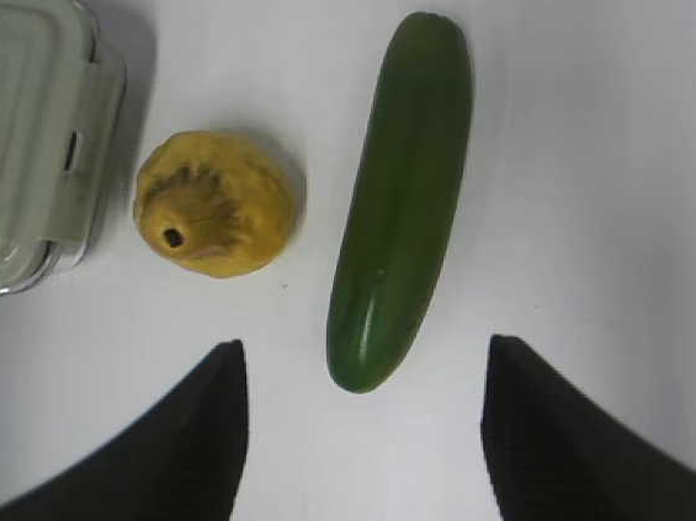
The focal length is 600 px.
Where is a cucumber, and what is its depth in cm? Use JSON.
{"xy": [399, 200], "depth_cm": 26.3}
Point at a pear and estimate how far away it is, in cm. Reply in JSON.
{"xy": [216, 202], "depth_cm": 25.1}
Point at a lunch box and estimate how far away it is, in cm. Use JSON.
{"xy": [30, 134], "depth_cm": 27.5}
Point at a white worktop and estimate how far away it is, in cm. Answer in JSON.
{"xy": [626, 165], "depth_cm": 28.2}
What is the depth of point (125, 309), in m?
0.331
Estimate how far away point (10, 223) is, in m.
0.275
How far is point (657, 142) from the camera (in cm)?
28.0
